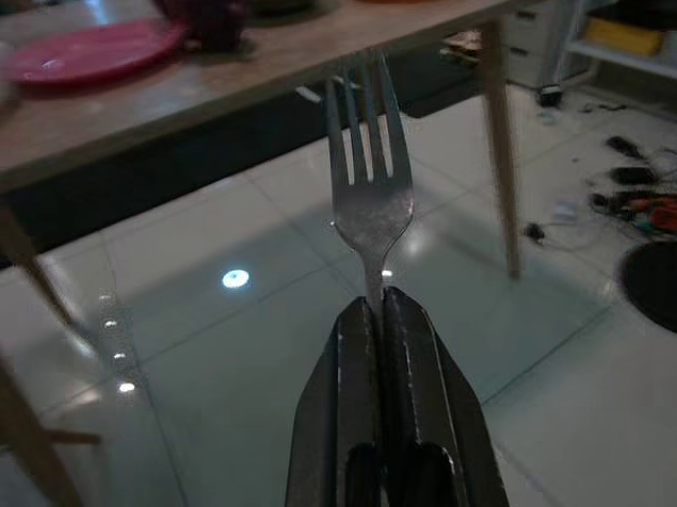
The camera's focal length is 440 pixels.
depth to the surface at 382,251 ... 119mm
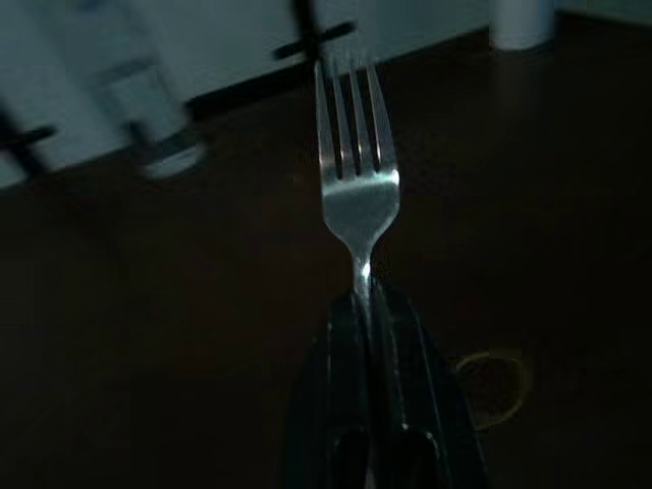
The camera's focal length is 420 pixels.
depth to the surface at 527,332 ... 228mm
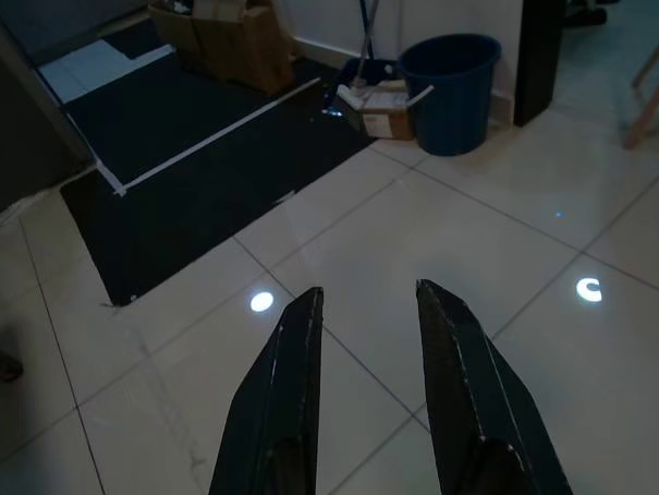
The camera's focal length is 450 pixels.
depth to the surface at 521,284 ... 987mm
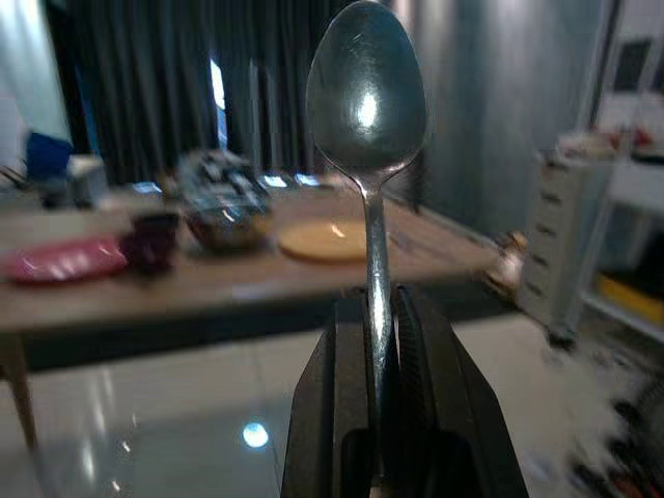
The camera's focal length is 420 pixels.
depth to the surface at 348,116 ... 133mm
